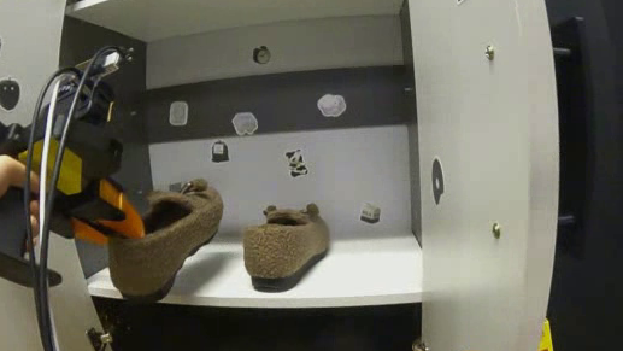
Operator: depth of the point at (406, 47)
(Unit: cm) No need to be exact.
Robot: 59cm
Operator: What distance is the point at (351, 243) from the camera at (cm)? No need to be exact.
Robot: 64cm
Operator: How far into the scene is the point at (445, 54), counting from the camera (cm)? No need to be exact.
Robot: 26cm
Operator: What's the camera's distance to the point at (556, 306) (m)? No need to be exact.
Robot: 0.85m
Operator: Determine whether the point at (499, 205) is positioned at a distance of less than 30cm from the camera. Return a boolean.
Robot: true
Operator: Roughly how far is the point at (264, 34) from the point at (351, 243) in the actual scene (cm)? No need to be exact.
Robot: 46cm
